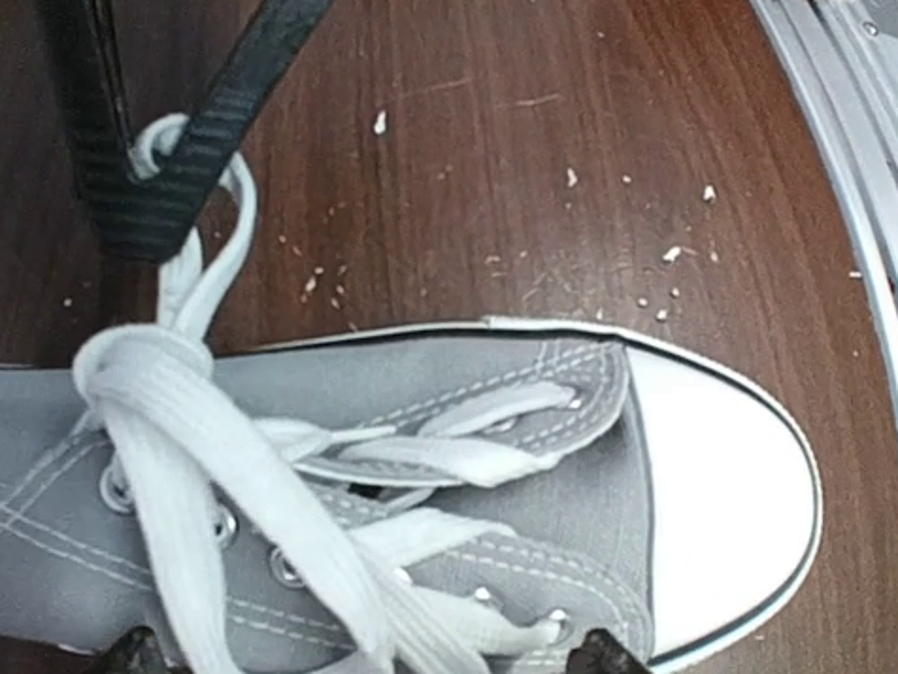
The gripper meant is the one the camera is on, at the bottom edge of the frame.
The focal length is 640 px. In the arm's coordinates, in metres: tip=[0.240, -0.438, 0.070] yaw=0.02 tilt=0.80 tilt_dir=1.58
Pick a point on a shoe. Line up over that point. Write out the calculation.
Shoe: pixel (368, 512)
Spot straight below the gripper: (367, 665)
Offset right in the picture ≈ 0.001 m
Offset up in the picture ≈ 0.027 m
Picture right, in the arm's axes = (cos(yaw), sin(yaw)) = (cos(0.02), sin(0.02)) = (1.000, 0.020)
Picture up, in the arm's axes = (-sin(yaw), cos(yaw)) = (-0.020, 1.000)
Move = offset right * picture right + offset up * picture up = 0.001 * (1.000, 0.020) + 0.027 * (-0.020, 1.000) = (0.000, 0.027) m
Goal = tip + move = (0.240, -0.438) + (0.000, 0.027) = (0.240, -0.411) m
Distance to move = sqrt(0.000^2 + 0.027^2) = 0.027 m
Already lined up (within 0.02 m)? 0.027 >= 0.02, so no
